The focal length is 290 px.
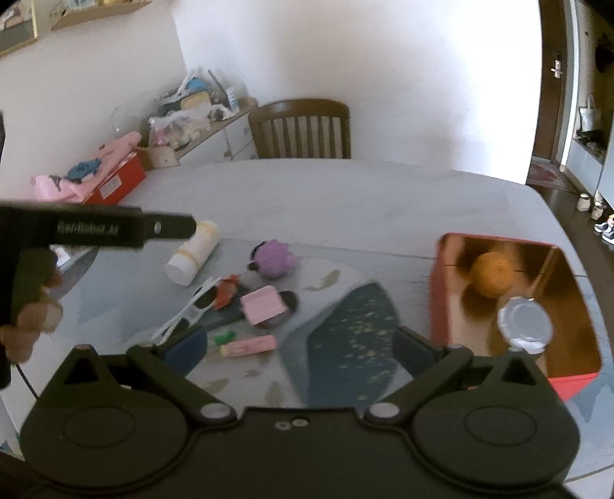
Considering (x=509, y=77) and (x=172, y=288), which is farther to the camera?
(x=509, y=77)

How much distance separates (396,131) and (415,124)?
0.088 m

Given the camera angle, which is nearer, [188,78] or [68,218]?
[68,218]

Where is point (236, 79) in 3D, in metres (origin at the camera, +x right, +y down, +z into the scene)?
(-0.298, -0.849, 1.106)

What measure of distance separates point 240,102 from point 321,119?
386 mm

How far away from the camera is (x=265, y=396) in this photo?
0.854 ft

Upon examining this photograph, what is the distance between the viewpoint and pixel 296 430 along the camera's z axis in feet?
0.169

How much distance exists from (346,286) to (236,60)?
3.999 ft

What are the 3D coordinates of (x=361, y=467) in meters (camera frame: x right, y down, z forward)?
(0.011, 0.037, 0.041)

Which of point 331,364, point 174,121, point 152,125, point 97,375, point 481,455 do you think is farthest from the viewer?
point 174,121

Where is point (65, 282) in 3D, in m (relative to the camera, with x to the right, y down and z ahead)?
(-0.505, 0.043, 0.457)

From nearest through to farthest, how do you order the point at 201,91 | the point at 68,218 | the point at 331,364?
1. the point at 68,218
2. the point at 331,364
3. the point at 201,91

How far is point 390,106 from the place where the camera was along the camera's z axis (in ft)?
3.347

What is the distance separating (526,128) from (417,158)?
0.555 metres

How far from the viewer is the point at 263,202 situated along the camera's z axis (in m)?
0.529

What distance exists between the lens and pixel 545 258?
26.9 cm

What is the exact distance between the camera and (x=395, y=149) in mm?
1148

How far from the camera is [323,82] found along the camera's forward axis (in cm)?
102.9

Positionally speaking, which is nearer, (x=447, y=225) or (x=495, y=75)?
(x=447, y=225)

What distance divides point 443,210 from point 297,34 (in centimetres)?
99.8

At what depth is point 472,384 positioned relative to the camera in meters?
0.076

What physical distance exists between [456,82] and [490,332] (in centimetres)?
106.3

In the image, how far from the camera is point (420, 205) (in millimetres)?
450
